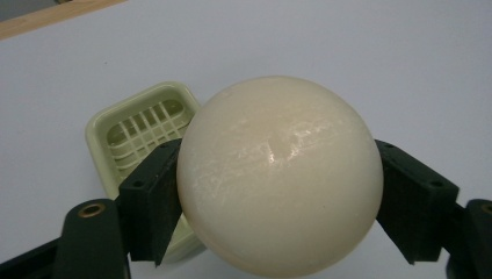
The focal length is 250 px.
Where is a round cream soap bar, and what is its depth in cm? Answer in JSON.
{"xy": [281, 170], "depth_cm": 6.7}
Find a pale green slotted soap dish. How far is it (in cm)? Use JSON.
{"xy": [144, 121], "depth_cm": 20.7}
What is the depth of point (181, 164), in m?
0.076
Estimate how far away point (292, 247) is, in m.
0.064
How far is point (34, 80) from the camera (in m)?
0.247
